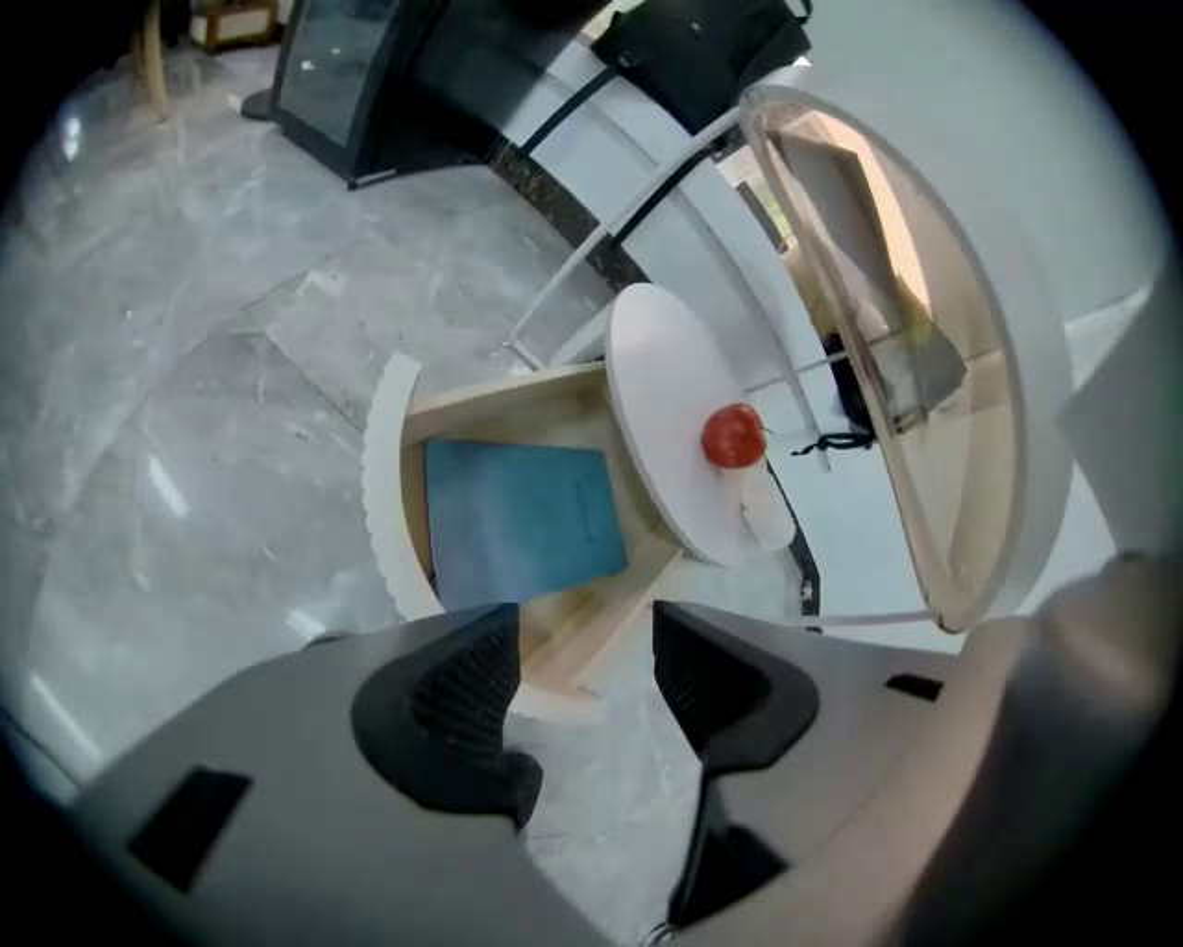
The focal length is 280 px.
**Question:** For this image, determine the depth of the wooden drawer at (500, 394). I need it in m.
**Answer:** ~0.227 meters

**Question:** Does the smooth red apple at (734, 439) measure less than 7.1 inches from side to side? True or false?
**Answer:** True

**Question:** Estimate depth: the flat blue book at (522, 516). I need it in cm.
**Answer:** ~28.3 centimeters

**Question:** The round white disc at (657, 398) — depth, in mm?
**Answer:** ~300 millimeters

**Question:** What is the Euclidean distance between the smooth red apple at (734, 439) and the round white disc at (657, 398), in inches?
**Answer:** ~4.2 inches

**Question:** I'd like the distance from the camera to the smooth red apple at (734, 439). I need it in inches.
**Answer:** ~12.1 inches

